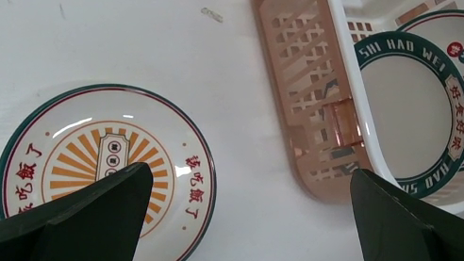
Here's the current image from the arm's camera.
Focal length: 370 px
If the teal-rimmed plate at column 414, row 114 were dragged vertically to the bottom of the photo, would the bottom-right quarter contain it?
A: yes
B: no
A

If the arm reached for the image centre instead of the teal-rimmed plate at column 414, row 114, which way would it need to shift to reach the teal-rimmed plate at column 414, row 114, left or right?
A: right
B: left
A

